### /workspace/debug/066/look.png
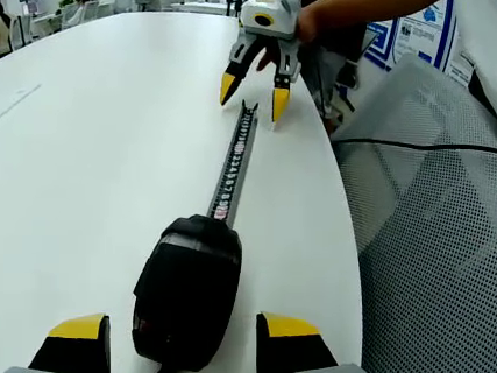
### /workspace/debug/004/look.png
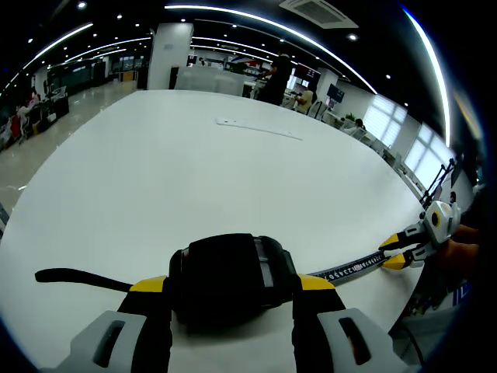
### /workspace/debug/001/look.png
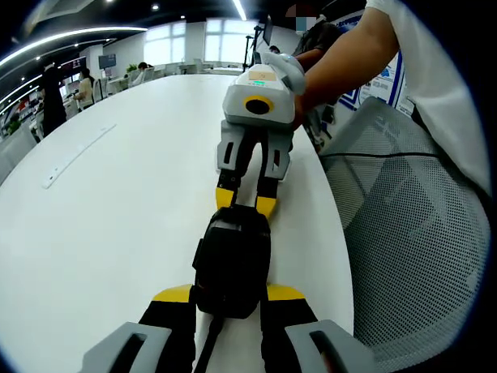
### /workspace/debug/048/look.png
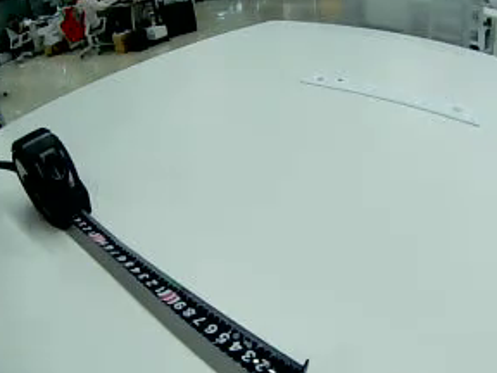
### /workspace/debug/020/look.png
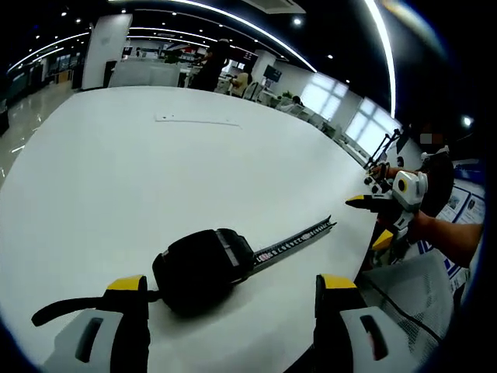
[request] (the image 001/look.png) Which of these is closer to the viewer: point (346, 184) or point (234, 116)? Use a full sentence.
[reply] Point (346, 184) and point (234, 116) differ in depth, and the closer of them is point (234, 116).
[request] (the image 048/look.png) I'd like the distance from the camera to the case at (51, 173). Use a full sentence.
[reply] Looking through the camera, the case at (51, 173) is about 0.294 m away.
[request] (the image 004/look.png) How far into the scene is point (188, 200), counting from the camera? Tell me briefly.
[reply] Along the camera's viewing axis, point (188, 200) is 0.205 m out.
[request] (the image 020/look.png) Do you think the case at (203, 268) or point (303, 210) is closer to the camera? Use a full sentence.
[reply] Between the case at (203, 268) and point (303, 210), the one more in the foreground is the case at (203, 268).
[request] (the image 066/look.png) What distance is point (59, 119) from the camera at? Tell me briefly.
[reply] The camera is separated from point (59, 119) by 0.281 m.
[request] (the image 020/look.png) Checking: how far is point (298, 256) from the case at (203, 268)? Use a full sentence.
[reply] The actual distance between point (298, 256) and the case at (203, 268) is close to 0.180 m.
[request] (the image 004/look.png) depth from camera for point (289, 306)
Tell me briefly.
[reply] From the lens, point (289, 306) is about 0.135 m away.
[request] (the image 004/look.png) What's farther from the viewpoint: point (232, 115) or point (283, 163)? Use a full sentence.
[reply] Out of point (232, 115) and point (283, 163), the one further from the camera is point (232, 115).
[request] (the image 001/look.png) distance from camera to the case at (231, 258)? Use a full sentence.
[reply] Relative to the camera, the case at (231, 258) sits at a depth of 0.090 m.
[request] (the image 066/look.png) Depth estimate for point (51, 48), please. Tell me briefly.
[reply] The picture puts point (51, 48) at a depth of 0.573 m.
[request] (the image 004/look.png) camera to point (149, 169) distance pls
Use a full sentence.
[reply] From where the picture was taken, point (149, 169) is about 0.230 m away.
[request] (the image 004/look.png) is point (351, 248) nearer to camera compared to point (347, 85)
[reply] Yes.
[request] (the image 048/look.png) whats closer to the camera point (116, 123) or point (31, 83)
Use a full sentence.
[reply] In the comparison between point (116, 123) and point (31, 83), the closer to the camera is point (116, 123).
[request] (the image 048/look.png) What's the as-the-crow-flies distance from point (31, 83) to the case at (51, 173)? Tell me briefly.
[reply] Point (31, 83) and the case at (51, 173) are 4.367 m apart.
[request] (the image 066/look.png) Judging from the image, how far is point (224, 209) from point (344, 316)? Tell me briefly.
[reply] The distance from point (224, 209) to point (344, 316) is 0.149 m.
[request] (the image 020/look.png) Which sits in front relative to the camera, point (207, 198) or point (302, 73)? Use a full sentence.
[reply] Comparing point (207, 198) with point (302, 73), the nearer to the camera is point (207, 198).
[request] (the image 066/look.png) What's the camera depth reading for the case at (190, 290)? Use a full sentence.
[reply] The distance from the camera to the case at (190, 290) is 0.091 m.
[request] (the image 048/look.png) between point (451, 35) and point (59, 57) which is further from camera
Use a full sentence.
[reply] When point (451, 35) and point (59, 57) are compared by camera distance, the farther is point (59, 57).
